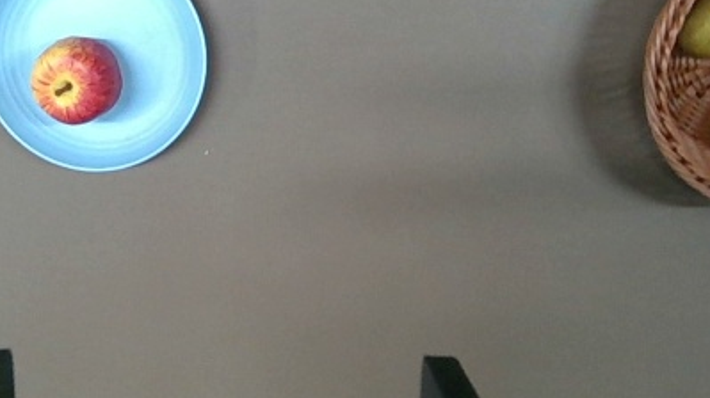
If the apple must leave the photo by the nearest side, which way does it travel, right or left?
[A] right
[B] left
Answer: B
Of the two upright gridlines in a rule-of-thirds overlay, which one, right or left, is closer to the apple?
[A] left
[B] right
Answer: A
